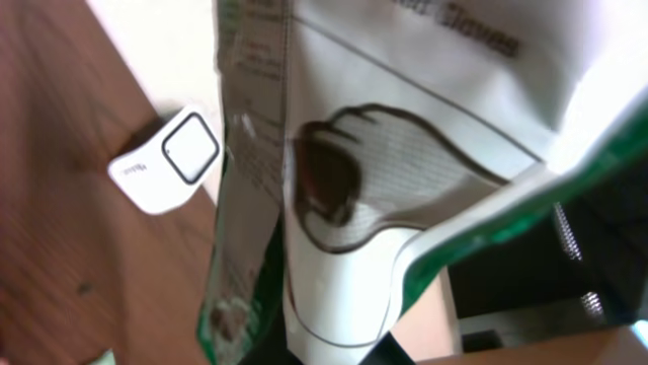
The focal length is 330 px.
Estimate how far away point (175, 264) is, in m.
0.458
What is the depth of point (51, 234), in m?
0.304
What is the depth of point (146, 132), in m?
0.470
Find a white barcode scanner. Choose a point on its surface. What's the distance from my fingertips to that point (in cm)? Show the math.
Where the fingertips would meet: pixel (320, 302), depth ≈ 9.5 cm
White barcode scanner: pixel (158, 172), depth ≈ 38.3 cm
Forward = object depth - fingertip depth = 38.3 - 9.5 = 28.8 cm
Right of the fingertips ≈ -19.0 cm
Down from the fingertips ≈ -4.4 cm
Total distance = √(forward² + right² + down²) = √(28.8² + (-19.0)² + (-4.4)²) = 34.8 cm
